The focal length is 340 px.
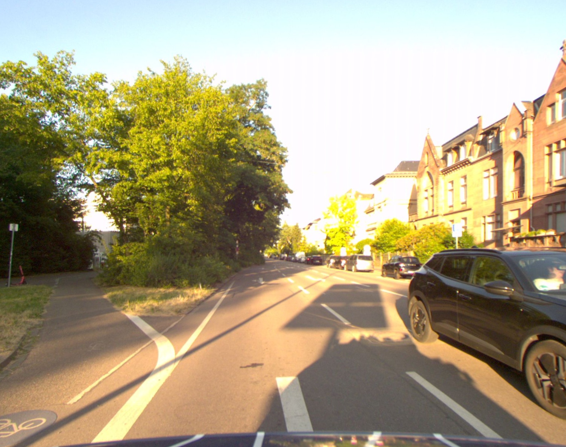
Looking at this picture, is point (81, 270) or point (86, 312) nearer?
point (86, 312)

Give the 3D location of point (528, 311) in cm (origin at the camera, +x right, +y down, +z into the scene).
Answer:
(245, 91, 357)

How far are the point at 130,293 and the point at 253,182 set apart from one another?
18.6 meters

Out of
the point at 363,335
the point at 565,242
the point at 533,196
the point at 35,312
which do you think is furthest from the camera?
the point at 533,196

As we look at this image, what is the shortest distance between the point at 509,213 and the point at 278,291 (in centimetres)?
2257

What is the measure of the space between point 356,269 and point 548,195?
14202 millimetres

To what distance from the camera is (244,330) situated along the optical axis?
24.1ft

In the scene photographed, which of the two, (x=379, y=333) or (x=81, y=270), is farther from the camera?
(x=81, y=270)

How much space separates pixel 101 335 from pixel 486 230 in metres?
33.9

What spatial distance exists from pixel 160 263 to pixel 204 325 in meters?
7.50

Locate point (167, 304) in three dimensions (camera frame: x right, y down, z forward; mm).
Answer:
(-3796, 2639, 10729)

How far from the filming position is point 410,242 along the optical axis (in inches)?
1335

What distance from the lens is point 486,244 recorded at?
32.1 meters

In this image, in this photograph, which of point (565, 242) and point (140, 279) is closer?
point (140, 279)

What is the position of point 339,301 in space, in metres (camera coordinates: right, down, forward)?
(1.82, 2.64, 11.40)

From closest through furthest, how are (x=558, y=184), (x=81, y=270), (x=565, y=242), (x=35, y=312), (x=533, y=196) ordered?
(x=35, y=312) → (x=565, y=242) → (x=558, y=184) → (x=533, y=196) → (x=81, y=270)

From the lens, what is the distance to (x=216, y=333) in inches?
284

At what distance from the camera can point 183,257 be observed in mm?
16163

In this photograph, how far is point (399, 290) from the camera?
50.0 ft

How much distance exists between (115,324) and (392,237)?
35.4 metres

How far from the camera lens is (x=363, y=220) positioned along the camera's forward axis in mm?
72950

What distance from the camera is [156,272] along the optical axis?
14368mm

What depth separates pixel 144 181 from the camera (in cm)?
1680
